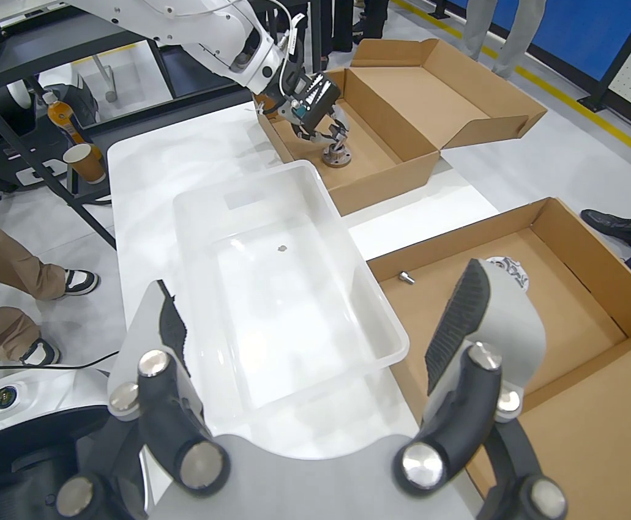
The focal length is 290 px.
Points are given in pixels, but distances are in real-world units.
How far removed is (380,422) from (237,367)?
18.1 cm

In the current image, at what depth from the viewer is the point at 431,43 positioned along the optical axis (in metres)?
0.623

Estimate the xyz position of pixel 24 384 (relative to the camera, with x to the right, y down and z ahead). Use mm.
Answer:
(-585, 252, 576)

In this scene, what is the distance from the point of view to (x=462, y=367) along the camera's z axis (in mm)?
74

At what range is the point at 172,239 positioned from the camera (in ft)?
1.525

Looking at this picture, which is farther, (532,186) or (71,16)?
(532,186)

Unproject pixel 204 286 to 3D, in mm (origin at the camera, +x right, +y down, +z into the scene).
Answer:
(-156, 40, 413)

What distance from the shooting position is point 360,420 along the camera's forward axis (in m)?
0.336

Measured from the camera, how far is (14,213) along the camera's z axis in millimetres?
1324

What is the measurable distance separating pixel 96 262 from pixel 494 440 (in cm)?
144.6

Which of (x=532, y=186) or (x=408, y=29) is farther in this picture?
(x=408, y=29)

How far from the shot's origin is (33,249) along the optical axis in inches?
47.92

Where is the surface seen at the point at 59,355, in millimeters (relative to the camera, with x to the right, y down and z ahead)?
(-866, 325, 985)

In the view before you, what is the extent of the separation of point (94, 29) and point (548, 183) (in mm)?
1818

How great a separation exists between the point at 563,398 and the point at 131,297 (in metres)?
0.528

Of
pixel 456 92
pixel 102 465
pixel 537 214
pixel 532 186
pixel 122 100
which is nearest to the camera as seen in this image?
pixel 102 465

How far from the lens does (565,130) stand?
1575 millimetres

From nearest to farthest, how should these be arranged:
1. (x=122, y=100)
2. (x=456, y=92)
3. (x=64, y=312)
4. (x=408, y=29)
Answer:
(x=456, y=92) → (x=64, y=312) → (x=122, y=100) → (x=408, y=29)

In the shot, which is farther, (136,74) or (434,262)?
(136,74)

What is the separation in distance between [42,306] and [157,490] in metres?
1.162

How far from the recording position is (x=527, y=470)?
6.7 cm

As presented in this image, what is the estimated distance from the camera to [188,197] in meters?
0.406

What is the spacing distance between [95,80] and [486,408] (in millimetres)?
2679
